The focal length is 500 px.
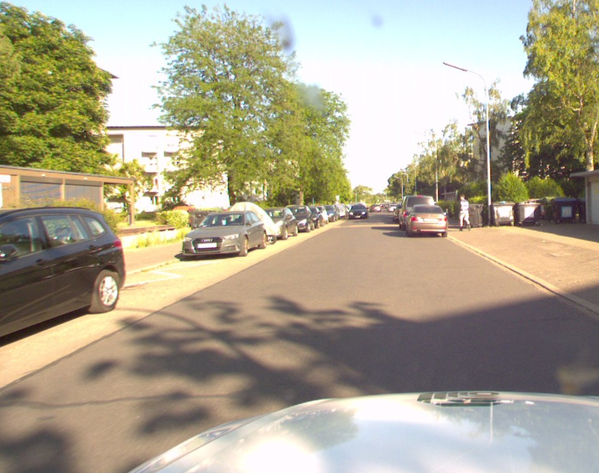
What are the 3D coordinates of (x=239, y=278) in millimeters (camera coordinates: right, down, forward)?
(-1120, 874, 11768)

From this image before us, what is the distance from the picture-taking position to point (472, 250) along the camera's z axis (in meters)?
15.7

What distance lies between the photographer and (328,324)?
22.3ft

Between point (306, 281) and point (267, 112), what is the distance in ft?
129

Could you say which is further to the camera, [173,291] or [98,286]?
[173,291]

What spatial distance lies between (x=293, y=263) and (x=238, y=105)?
113ft

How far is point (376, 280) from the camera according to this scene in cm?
1016

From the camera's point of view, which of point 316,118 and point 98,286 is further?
point 316,118

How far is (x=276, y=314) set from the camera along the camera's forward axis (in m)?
7.55

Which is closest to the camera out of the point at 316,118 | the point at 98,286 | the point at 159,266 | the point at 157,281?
the point at 98,286

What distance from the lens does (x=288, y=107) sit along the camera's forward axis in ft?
145

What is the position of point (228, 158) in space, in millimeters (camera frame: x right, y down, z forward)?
(-5249, -6364, 44319)

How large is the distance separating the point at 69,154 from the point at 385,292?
30.2m

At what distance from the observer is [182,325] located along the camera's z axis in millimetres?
7459

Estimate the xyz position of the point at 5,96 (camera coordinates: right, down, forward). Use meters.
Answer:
(-15.33, -7.79, 33.32)

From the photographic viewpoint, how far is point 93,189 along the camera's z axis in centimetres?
2898

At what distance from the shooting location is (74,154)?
114ft

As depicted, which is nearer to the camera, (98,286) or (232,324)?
(232,324)

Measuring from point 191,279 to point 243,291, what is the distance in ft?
9.20

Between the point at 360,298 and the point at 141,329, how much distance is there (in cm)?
303

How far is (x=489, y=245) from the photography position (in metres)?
16.5

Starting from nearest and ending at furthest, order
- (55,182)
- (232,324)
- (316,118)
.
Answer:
(232,324) < (55,182) < (316,118)

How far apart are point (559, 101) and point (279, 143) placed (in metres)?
24.5
